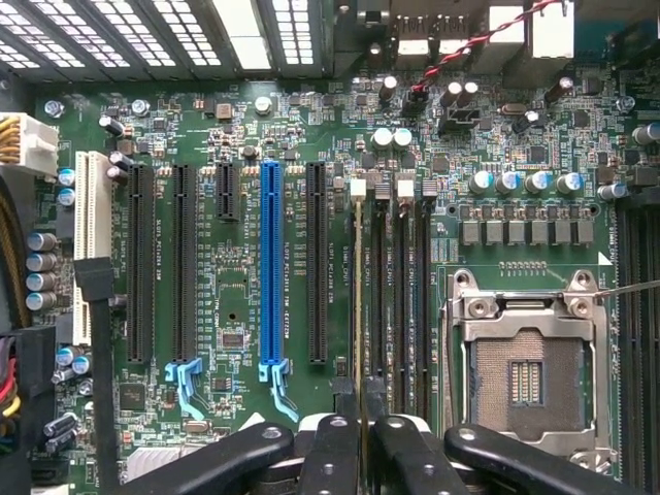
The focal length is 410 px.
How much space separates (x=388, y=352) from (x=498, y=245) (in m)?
0.071

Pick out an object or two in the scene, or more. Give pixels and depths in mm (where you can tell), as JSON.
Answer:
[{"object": "ram", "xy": [358, 290]}, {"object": "processor socket", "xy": [526, 383], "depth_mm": 185}]

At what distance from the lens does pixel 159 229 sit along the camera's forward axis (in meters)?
0.191

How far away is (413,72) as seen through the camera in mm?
191

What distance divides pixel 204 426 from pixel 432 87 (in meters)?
0.191

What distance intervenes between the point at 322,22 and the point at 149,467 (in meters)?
0.197

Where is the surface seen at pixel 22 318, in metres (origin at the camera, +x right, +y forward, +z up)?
(-0.142, 0.186, -0.030)

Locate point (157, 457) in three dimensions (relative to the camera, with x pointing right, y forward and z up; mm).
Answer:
(-76, 178, -91)

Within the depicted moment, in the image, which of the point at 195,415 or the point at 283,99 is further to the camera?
the point at 283,99

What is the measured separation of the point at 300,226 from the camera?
0.191 m

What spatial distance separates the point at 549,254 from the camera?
0.617 ft

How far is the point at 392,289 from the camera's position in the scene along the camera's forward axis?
18.7 centimetres

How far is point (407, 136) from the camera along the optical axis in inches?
7.20

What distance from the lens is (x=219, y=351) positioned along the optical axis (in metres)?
0.189

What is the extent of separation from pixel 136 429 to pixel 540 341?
0.629 ft

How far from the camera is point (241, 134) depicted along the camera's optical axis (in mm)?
192
